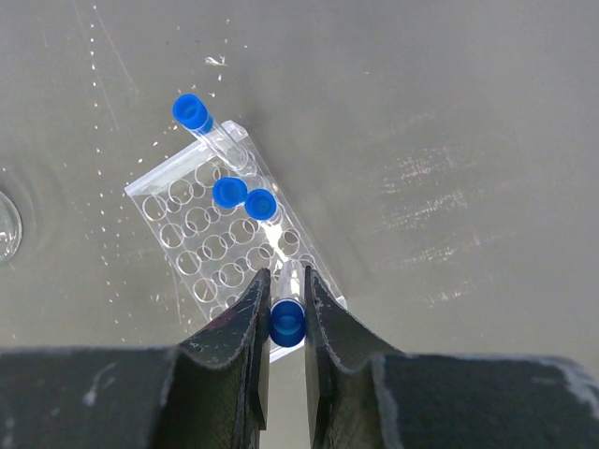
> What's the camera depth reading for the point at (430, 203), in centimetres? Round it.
23 cm
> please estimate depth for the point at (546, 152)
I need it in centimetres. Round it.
22 cm
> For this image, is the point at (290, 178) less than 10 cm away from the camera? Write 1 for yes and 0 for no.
0
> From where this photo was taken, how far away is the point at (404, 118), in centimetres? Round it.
23 cm
